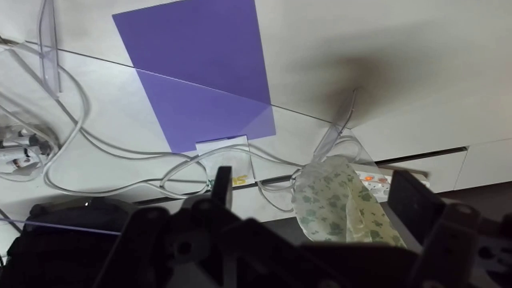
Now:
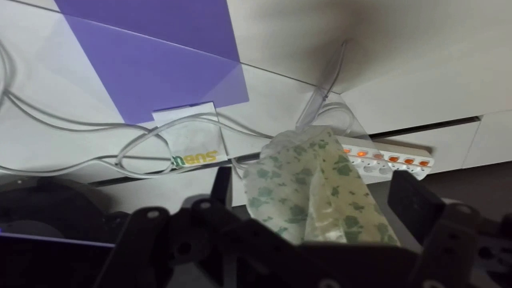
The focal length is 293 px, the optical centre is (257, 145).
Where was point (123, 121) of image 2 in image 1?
[170, 150]
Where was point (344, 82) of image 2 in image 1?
[354, 120]
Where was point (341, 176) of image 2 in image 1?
[364, 201]
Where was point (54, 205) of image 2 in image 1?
[105, 221]
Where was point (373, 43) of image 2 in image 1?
[378, 90]
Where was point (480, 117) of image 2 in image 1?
[467, 147]
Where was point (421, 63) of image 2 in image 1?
[417, 105]
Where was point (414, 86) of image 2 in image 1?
[411, 123]
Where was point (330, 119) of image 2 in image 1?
[343, 149]
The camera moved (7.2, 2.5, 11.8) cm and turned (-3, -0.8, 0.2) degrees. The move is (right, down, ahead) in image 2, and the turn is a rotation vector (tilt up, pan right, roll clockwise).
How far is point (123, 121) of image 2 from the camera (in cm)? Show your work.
Match in image 1: (170, 150)
Lens distortion: small
Without the rotation = (170, 150) rotated by (3, 0.8, -0.2) degrees = (174, 135)
Disparity in x = 174 − 123 = 51 px
Pixels from centre = 174 − 257 = -83 px
Depth = (focal length × move right − pixels from centre × move ahead) ÷ disparity = (293 × 7.2 − (-83) × 11.8) ÷ 51 = (2109.6 − (-979.4)) ÷ 51 = 3089 ÷ 51 = 60.6 cm
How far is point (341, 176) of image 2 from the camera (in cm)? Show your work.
Match in image 1: (364, 201)
Lens distortion: small
Without the rotation = (364, 201) rotated by (3, 0.8, -0.2) degrees = (368, 185)
Disparity in x = 368 − 341 = 27 px
Pixels from centre = 368 − 257 = 111 px
Depth = (focal length × move right − pixels from centre × move ahead) ÷ disparity = (293 × 7.2 − 111 × 11.8) ÷ 27 = (2109.6 − 1309.8) ÷ 27 = 799.8 ÷ 27 = 29.6 cm
